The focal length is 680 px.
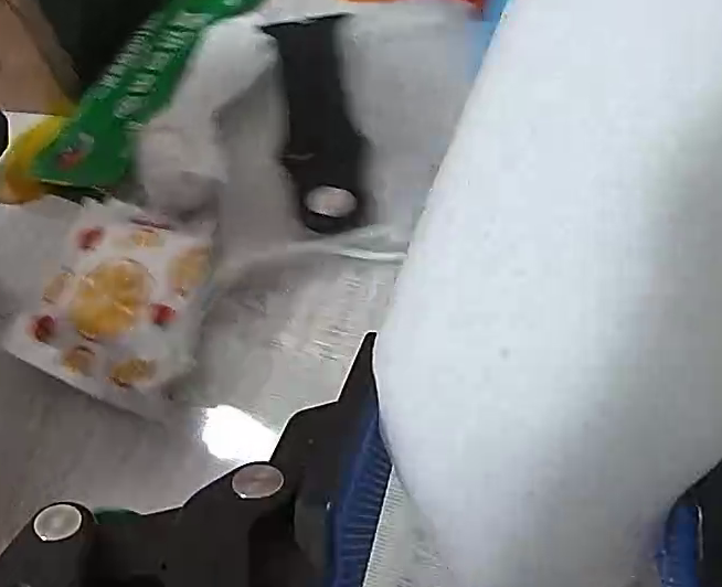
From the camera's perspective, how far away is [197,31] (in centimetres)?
25.0

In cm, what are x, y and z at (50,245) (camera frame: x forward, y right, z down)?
(21.7, -10.8, -1.2)

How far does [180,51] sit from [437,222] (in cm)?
19.3

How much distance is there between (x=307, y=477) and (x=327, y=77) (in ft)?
0.52

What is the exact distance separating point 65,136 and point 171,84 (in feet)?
0.16

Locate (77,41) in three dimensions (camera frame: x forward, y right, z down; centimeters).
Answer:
(24.1, -11.7, -9.3)

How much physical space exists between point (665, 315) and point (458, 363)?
2.7 centimetres

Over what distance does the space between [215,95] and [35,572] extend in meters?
0.17

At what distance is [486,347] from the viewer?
8.2cm

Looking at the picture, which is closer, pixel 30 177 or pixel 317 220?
pixel 317 220

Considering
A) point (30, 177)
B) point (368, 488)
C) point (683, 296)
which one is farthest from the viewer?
point (30, 177)

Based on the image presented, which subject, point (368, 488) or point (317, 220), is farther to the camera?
point (317, 220)

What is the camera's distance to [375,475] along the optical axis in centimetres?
9.8

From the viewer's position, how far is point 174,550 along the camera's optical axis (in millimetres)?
74

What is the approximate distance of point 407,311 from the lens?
0.10 metres

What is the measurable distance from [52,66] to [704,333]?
25.1 centimetres

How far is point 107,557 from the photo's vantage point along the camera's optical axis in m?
0.08

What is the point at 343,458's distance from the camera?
0.09 m

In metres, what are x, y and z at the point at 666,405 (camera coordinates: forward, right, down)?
(0.072, 0.034, 0.014)

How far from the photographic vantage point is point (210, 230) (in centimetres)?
19.4

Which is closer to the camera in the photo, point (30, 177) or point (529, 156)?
point (529, 156)

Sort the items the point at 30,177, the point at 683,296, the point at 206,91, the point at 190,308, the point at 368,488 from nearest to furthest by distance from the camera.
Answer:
the point at 683,296 → the point at 368,488 → the point at 190,308 → the point at 206,91 → the point at 30,177

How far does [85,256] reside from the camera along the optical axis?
7.96 inches
